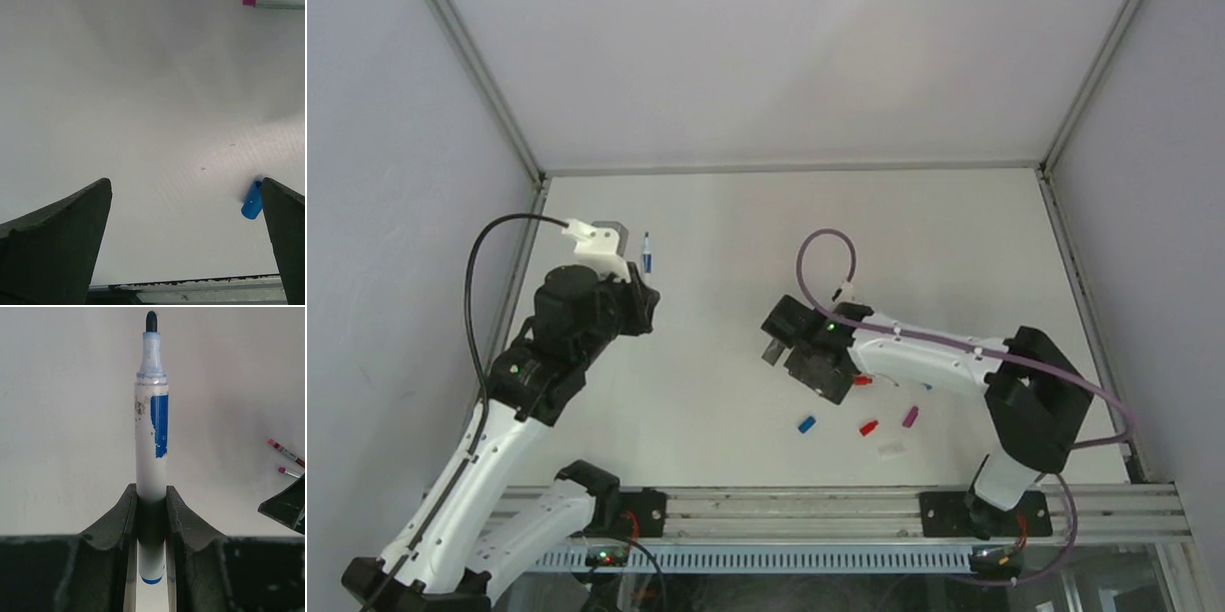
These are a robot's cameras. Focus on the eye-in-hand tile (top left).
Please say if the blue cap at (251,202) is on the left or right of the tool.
Hmm, right.
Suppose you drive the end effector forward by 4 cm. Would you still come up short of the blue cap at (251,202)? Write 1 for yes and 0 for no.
0
